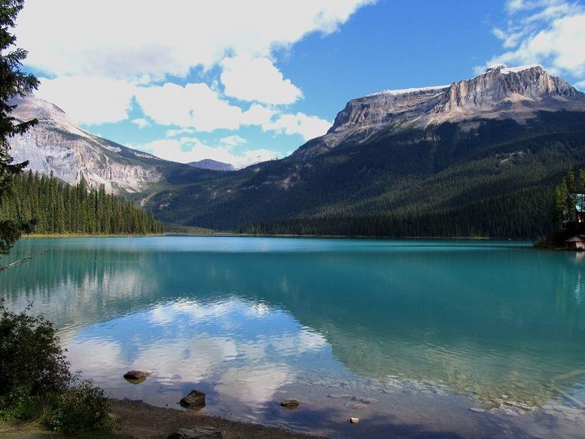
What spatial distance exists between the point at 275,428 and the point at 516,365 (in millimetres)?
14001

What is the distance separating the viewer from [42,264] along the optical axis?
69.2 metres

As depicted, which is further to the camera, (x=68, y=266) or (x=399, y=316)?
(x=68, y=266)

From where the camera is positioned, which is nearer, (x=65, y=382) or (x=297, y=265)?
(x=65, y=382)

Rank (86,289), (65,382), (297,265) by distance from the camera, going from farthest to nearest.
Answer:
(297,265), (86,289), (65,382)

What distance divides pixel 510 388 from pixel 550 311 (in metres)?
22.7

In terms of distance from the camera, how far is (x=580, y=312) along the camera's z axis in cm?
3738

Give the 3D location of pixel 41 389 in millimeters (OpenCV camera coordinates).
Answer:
(-8158, 5517, 14765)

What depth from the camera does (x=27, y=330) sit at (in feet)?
50.3

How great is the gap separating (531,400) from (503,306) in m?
23.9

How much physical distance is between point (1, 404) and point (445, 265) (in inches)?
2905

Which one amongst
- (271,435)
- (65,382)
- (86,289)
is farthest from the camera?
(86,289)

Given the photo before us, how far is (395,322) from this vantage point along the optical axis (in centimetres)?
3275

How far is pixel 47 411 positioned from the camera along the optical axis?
13007mm

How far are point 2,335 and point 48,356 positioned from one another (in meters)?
1.87

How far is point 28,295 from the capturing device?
134 ft

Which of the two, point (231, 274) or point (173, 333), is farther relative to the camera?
point (231, 274)

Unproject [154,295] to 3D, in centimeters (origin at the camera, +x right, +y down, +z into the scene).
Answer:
(-1350, 740, 4440)

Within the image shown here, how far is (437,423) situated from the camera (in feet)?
50.2

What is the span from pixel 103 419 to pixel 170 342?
45.6 ft

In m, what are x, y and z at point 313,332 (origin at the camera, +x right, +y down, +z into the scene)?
(1.40, 7.35, 29.66)

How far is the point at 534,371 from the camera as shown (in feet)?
70.3

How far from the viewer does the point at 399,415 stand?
16.0 metres
